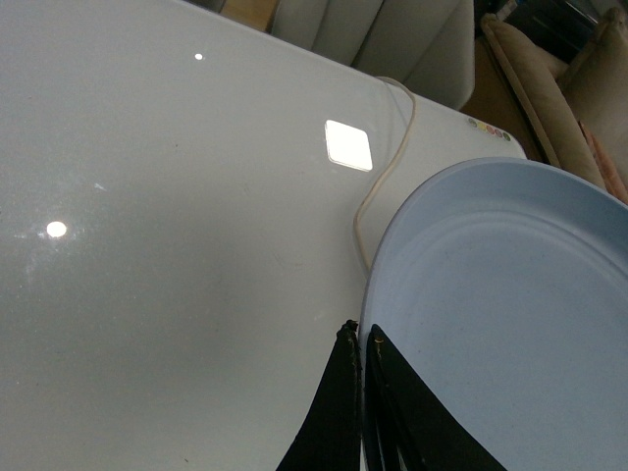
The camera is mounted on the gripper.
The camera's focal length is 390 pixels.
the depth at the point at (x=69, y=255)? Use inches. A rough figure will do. about 13 inches
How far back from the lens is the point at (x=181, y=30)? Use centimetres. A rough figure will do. about 53 centimetres
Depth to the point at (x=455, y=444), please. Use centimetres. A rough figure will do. about 6 centimetres
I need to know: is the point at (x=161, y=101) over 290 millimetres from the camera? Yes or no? yes
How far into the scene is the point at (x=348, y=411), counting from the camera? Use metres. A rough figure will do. about 0.07 metres
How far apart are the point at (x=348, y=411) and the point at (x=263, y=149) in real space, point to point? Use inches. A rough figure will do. about 18 inches
